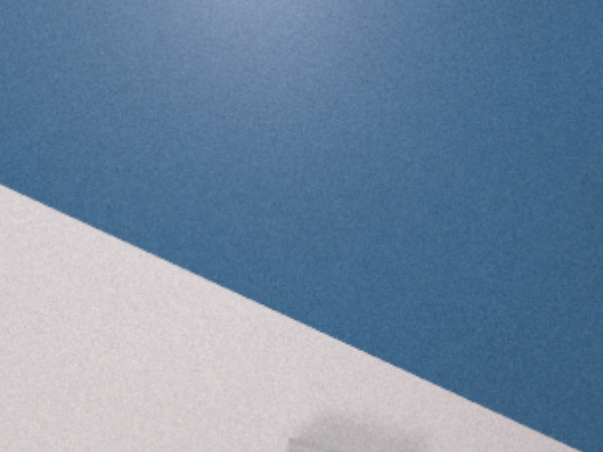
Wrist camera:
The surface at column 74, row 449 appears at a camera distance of 0.236m.
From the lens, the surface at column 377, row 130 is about 0.259m away.
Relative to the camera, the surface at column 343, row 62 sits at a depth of 0.265m.
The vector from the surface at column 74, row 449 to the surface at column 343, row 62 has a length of 0.190m.
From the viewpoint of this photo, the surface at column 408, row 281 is 0.246m away.
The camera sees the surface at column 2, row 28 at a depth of 0.270m.
